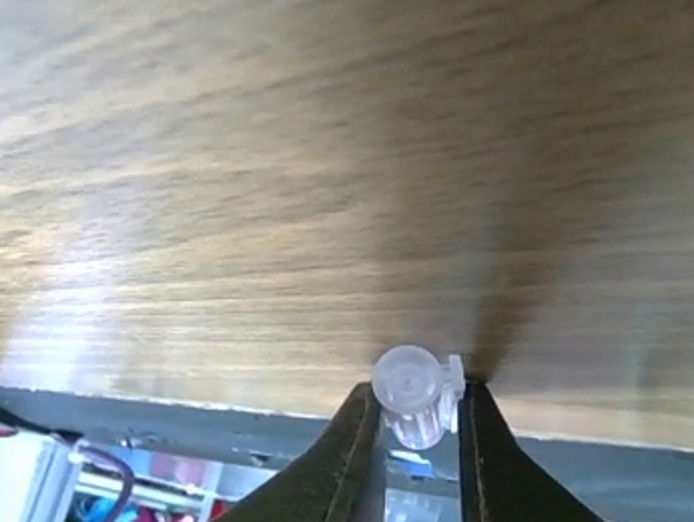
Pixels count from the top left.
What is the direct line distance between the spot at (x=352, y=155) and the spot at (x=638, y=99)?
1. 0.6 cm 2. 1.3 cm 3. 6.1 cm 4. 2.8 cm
4. 2.8 cm
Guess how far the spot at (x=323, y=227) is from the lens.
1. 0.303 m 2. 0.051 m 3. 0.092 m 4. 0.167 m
3. 0.092 m
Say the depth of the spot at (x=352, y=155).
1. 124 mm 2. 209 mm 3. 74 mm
3. 74 mm
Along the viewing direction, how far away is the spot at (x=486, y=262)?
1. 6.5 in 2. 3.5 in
2. 3.5 in
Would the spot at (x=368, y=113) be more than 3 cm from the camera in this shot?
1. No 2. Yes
2. Yes
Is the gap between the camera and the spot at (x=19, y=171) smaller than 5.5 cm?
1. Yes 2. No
2. No
